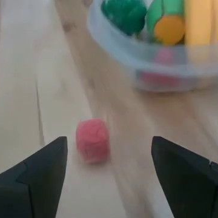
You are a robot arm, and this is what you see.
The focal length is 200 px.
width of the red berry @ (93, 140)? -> 0.8 in.
